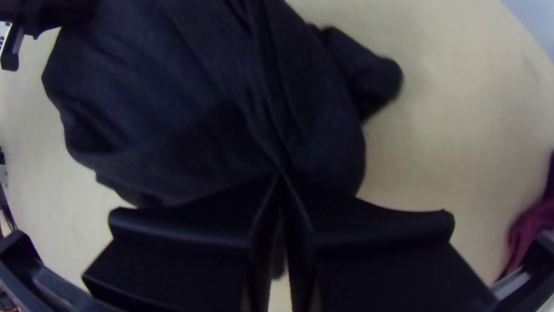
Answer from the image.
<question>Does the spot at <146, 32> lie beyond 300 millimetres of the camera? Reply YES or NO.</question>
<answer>NO</answer>
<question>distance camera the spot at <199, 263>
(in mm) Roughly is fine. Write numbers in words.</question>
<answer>thirty-nine millimetres</answer>
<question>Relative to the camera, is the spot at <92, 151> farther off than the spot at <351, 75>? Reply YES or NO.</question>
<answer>YES</answer>
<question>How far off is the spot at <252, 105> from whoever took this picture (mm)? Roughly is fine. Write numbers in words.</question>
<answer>one hundred thirty-seven millimetres</answer>
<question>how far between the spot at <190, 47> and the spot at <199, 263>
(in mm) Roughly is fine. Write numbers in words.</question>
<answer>one hundred fifty-four millimetres</answer>
